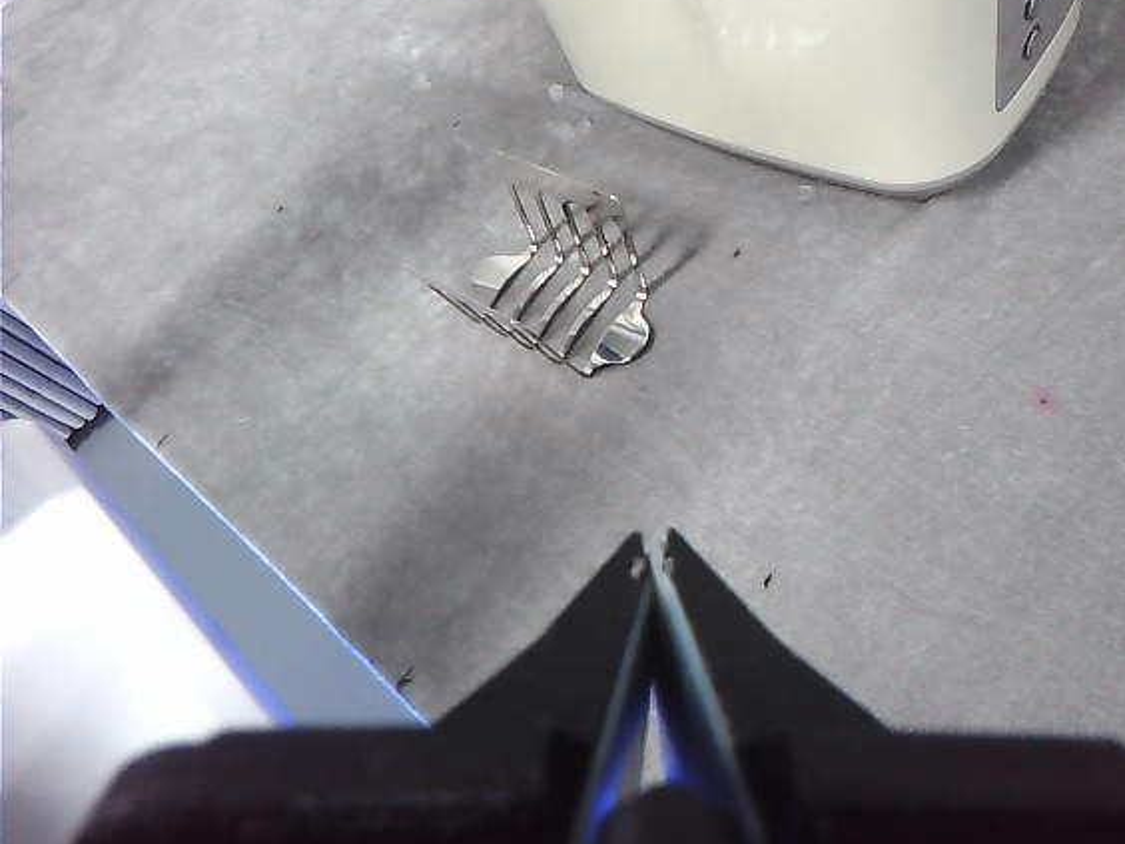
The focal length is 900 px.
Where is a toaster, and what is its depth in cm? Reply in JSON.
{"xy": [870, 46], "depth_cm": 33.9}
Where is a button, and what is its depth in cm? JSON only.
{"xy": [1034, 0], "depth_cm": 34.9}
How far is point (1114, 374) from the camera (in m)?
0.358
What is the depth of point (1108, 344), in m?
0.364
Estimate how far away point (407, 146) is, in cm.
54.9
